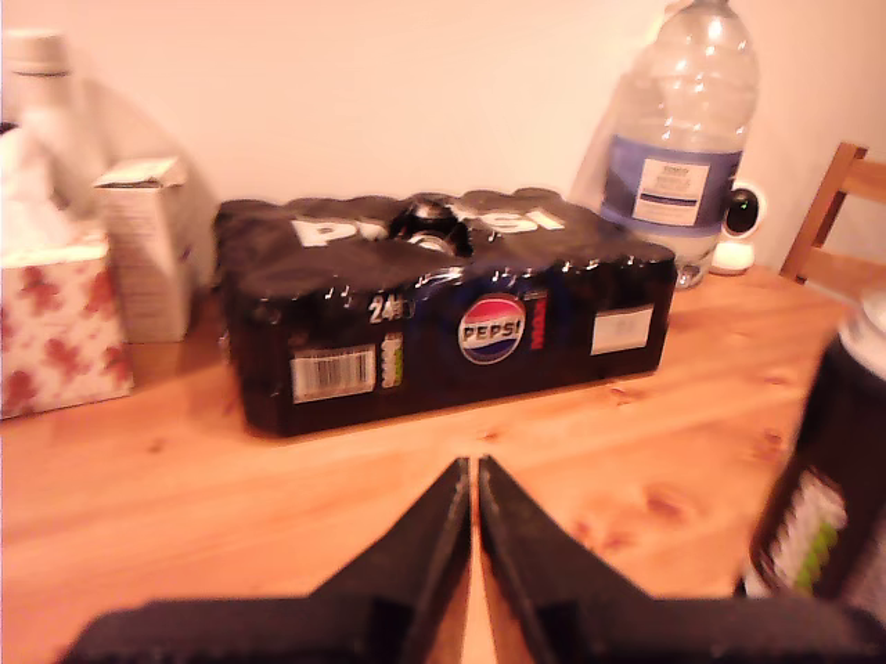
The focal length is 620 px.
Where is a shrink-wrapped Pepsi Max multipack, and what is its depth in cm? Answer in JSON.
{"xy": [445, 311], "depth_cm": 48.8}
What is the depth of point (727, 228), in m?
0.84
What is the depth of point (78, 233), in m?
0.50
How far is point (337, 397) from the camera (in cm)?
48.0
